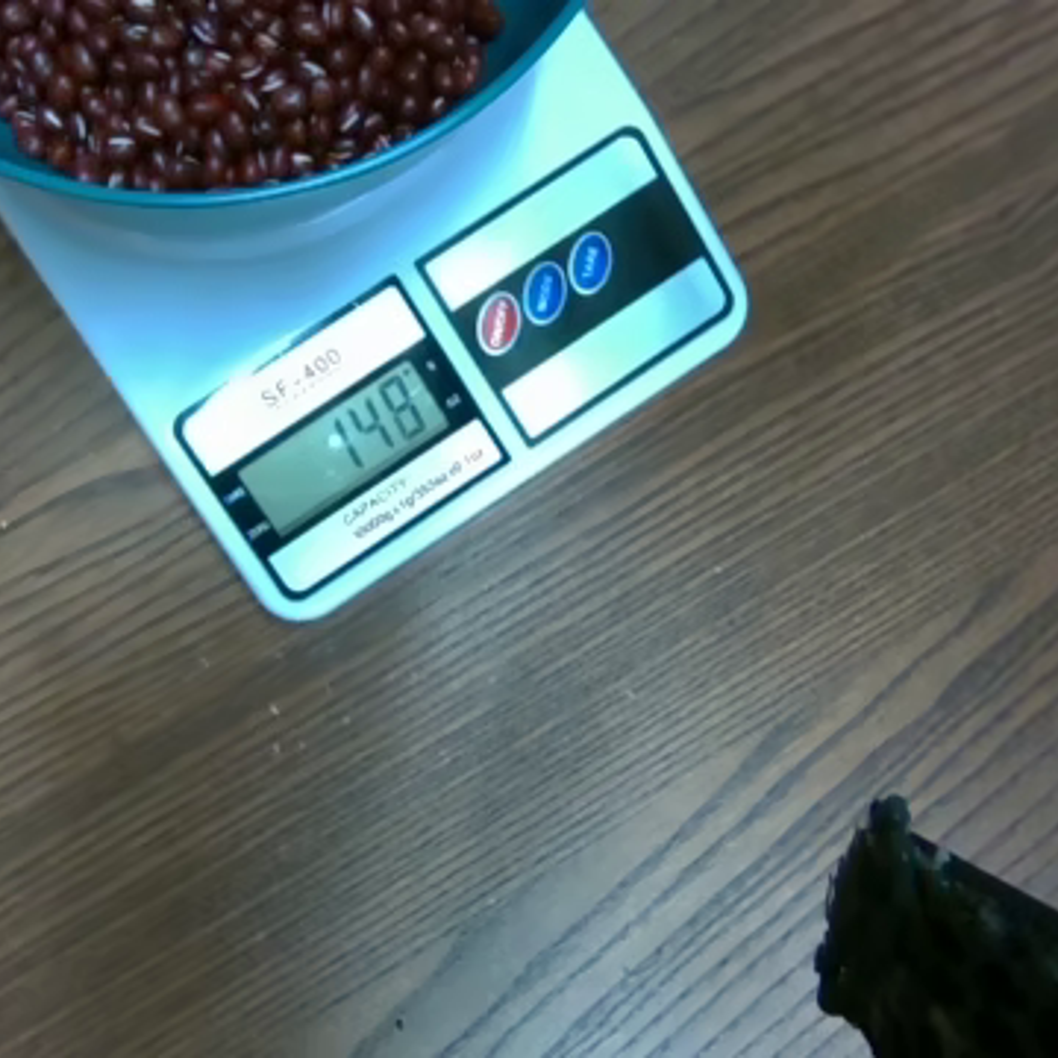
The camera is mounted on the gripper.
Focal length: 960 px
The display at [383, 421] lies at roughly 0.25 metres from the camera.
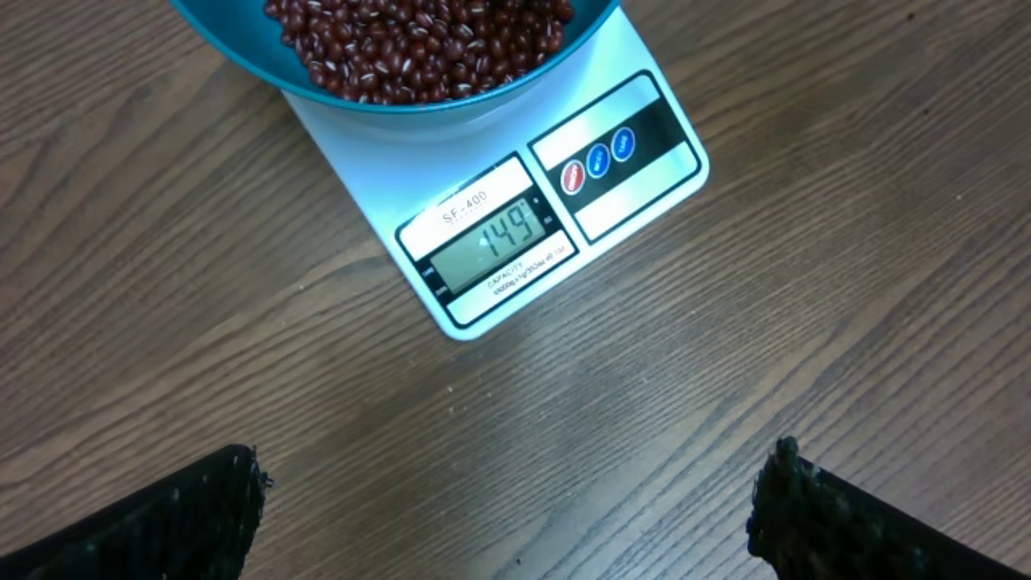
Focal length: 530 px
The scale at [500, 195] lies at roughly 0.24 metres from the camera.
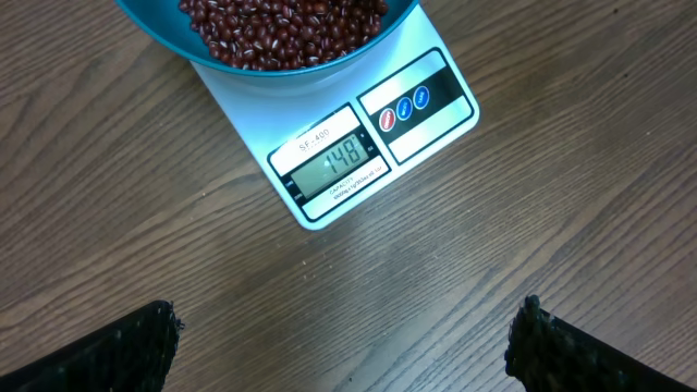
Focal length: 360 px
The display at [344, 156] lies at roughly 0.25 metres from the camera.
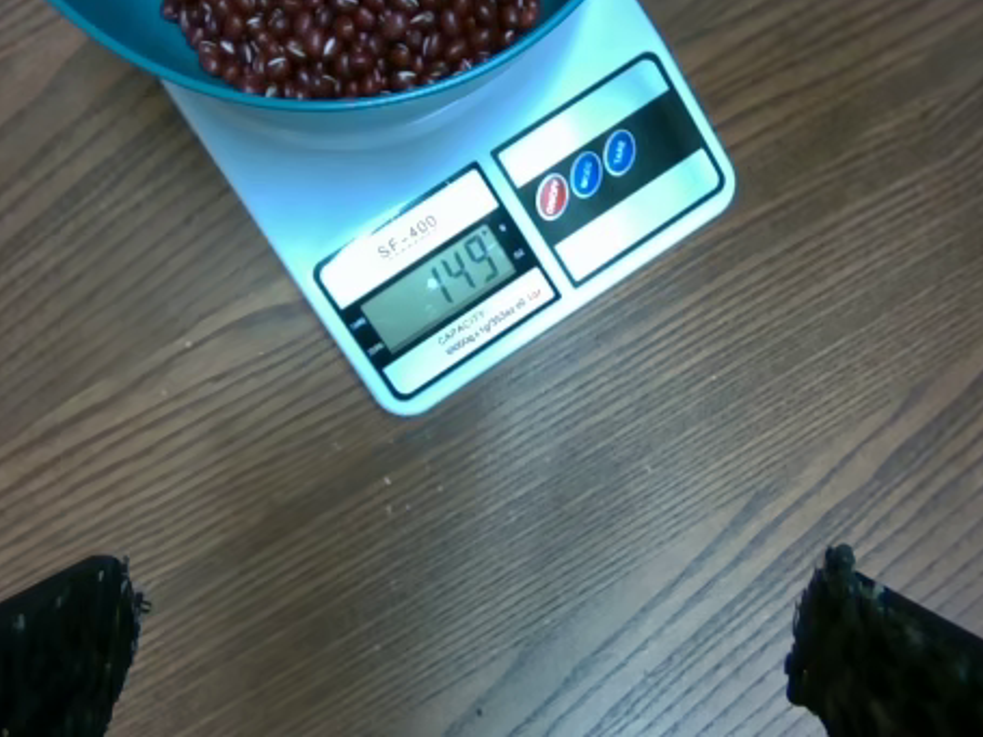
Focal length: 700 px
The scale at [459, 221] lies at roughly 0.24 metres from the camera.
